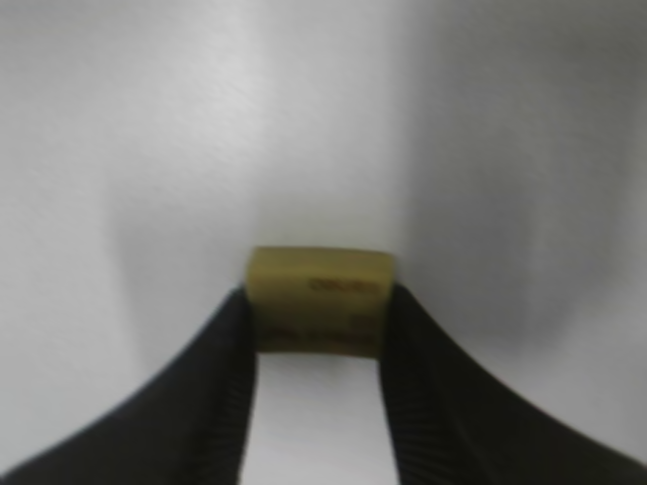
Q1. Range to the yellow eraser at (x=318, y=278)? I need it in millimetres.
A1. 105

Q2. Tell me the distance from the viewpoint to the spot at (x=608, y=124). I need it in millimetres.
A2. 96

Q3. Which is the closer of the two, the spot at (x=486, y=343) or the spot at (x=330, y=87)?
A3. spot at (x=330, y=87)

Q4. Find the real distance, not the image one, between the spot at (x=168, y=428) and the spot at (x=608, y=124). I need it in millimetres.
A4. 93

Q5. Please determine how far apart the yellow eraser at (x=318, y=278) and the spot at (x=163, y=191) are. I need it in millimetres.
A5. 38

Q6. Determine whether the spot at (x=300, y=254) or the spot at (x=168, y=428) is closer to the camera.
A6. spot at (x=168, y=428)

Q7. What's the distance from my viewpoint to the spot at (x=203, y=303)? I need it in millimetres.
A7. 117

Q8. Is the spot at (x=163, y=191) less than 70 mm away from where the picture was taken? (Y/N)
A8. N

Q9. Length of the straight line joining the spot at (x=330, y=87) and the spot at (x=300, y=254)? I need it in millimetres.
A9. 36

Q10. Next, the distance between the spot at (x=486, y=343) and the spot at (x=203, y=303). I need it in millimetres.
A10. 68

